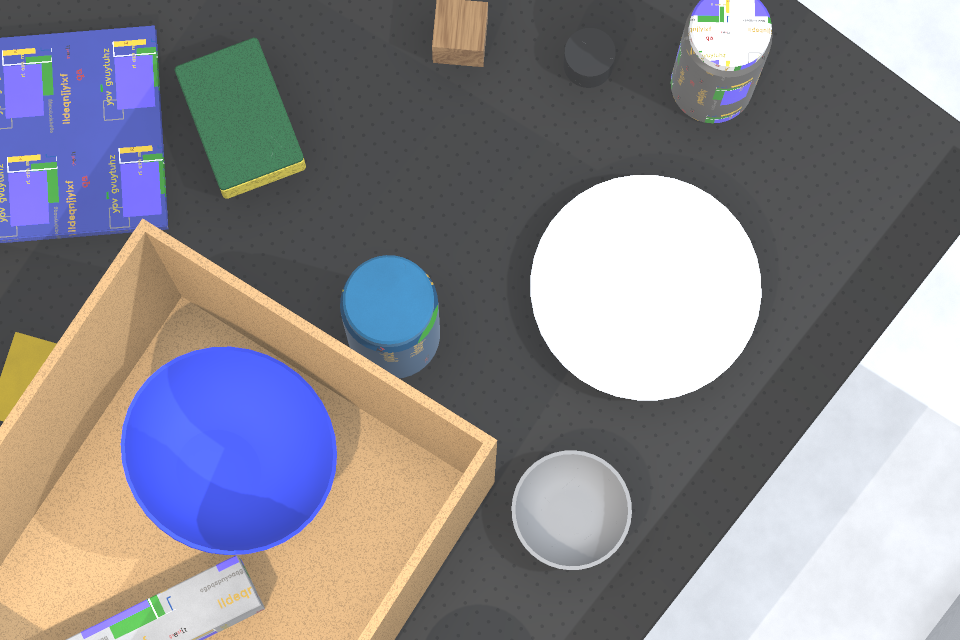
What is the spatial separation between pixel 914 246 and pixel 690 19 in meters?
0.28

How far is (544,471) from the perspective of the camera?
1.85 m

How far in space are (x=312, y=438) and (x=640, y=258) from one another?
0.992ft

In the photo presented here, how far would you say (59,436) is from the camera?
1791 mm

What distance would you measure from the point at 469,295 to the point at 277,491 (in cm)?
22.1

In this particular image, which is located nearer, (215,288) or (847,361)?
(215,288)

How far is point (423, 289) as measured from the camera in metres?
1.76

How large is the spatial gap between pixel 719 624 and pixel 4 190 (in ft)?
3.53

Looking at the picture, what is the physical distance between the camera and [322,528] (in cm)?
185.8

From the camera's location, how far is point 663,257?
1903 millimetres

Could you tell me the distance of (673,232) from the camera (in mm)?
1906

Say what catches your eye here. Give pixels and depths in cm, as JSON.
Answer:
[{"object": "plate", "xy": [645, 287], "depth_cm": 189.8}, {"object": "bowl", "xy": [571, 510], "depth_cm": 186.1}]

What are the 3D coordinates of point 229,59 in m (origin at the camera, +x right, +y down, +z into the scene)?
(-0.203, -0.211, 1.905)

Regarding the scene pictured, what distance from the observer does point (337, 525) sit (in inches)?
73.17

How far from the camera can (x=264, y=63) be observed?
1.90 m

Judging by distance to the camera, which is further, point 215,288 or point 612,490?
point 612,490

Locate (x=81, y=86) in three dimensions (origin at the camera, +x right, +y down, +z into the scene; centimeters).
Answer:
(-32.5, -19.1, 192.2)
